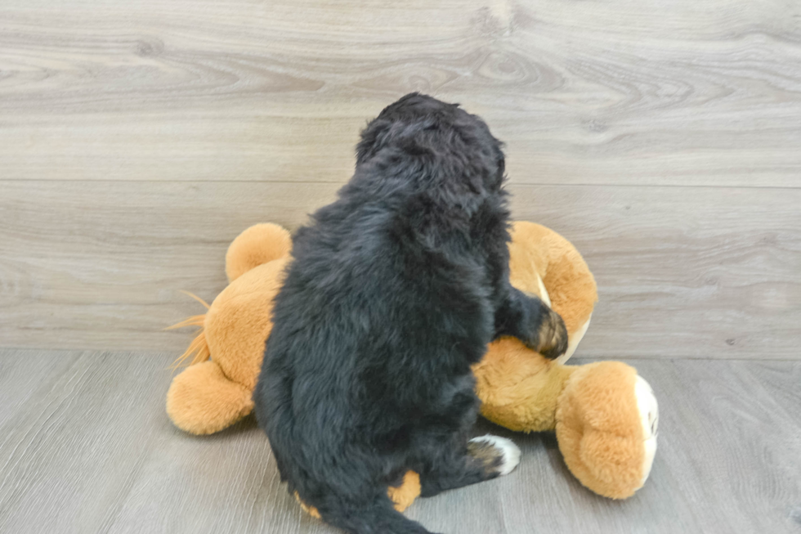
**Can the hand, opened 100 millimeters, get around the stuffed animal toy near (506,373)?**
no

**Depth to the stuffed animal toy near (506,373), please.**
about 606 millimeters

